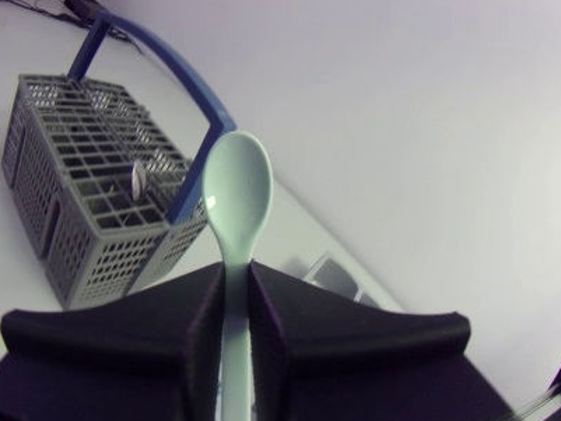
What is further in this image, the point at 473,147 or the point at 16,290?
the point at 473,147

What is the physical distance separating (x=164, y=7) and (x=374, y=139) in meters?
0.757

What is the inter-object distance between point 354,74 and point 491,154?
0.364 m

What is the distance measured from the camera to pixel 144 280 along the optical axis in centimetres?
26.8

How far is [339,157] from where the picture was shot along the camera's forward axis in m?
0.724

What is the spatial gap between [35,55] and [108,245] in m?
0.597

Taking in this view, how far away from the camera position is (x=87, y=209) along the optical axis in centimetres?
18.4

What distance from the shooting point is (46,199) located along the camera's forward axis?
0.692 ft

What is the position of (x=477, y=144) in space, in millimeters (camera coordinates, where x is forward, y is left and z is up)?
(596, -441, 133)

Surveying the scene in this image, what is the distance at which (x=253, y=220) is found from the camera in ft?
0.342

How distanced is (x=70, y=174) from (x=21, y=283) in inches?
4.85

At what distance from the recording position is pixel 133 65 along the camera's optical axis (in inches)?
29.88

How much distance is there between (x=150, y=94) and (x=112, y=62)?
0.168m

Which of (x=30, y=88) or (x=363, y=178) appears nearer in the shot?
(x=30, y=88)

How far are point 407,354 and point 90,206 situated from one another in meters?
0.212

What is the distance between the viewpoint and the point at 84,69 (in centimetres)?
27.5

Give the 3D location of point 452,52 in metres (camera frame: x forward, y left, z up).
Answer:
(0.568, -0.394, 0.335)

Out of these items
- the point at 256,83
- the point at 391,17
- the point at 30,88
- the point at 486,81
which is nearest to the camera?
the point at 30,88

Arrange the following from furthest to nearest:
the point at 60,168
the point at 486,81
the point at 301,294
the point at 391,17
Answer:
the point at 391,17 > the point at 486,81 > the point at 60,168 > the point at 301,294

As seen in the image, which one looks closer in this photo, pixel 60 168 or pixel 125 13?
pixel 60 168

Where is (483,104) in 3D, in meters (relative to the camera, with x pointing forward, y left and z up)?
(0.570, -0.456, 0.219)

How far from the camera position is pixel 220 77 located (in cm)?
79.4

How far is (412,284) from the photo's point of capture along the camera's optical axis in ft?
2.348
